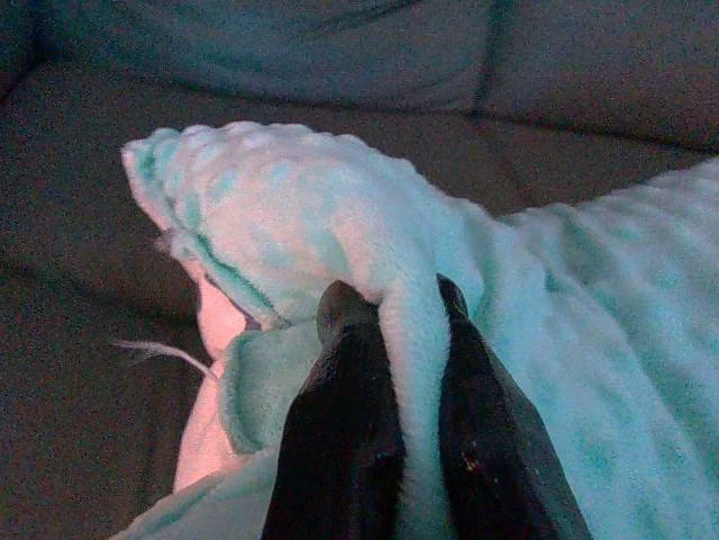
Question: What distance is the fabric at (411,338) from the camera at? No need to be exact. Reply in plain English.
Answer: Maybe 7 centimetres.

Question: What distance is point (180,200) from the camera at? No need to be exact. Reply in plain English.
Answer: Maybe 13 centimetres.

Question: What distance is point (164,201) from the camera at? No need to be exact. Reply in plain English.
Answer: Maybe 16 centimetres.

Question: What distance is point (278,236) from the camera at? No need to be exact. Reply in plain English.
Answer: Maybe 11 centimetres.

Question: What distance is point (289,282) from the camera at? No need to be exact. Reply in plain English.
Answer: Maybe 12 centimetres.

